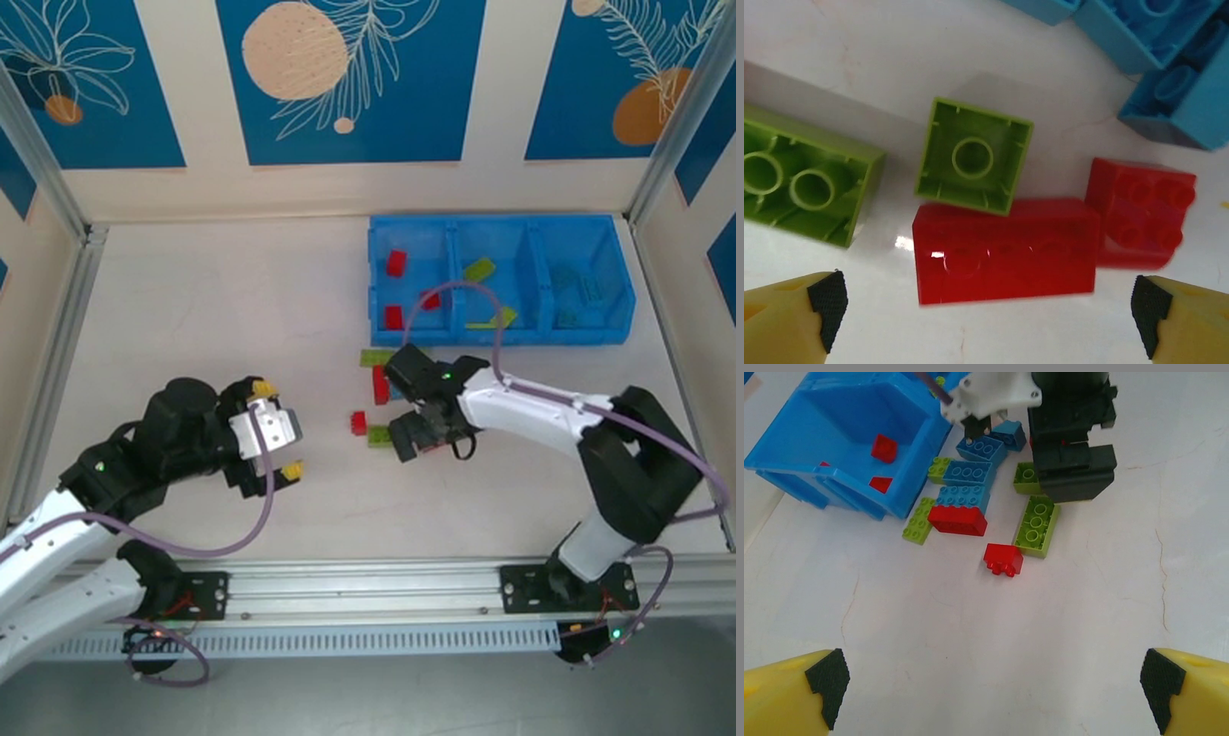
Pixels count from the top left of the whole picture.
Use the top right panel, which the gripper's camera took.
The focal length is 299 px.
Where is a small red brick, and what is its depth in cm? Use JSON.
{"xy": [1142, 224], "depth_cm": 10.7}
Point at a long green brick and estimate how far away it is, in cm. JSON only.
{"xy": [804, 186], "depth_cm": 9.5}
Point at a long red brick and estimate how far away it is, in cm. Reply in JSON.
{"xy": [1005, 250], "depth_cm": 9.9}
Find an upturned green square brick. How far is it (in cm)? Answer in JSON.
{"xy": [973, 155], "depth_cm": 10.4}
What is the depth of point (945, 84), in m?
0.108
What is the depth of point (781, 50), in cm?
10.0
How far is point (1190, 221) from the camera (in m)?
0.132
